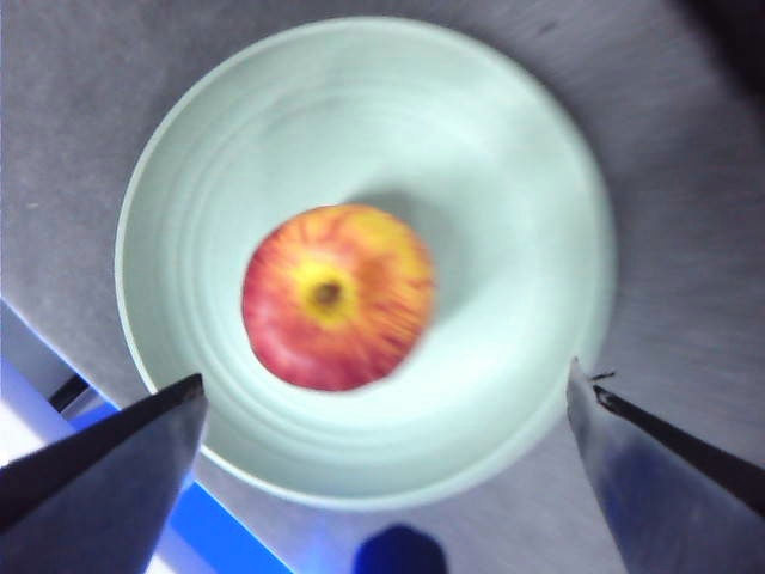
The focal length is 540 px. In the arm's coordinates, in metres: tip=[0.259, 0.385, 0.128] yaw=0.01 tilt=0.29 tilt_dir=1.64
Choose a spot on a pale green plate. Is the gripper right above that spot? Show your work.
Pale green plate: pixel (399, 116)
Going straight down, the gripper lands at: (393, 351)
Error right in the image: about 0.001 m
Error up in the image: about 0.089 m
Image right, in the arm's axes = (cos(yaw), sin(yaw)) = (cos(0.01), sin(0.01)) = (1.000, 0.010)
Image up, in the arm's axes = (-sin(yaw), cos(yaw)) = (-0.010, 1.000)
Move = error right * image right + error up * image up = 0.001 * (1.000, 0.010) + 0.089 * (-0.010, 1.000) = (0.000, 0.089) m
Target = tip + move = (0.259, 0.385) + (0.000, 0.089) = (0.259, 0.474) m
Length of the move = sqrt(0.000^2 + 0.089^2) = 0.089 m
Lined up (within 0.02 m)? 0.089 >= 0.02, so no
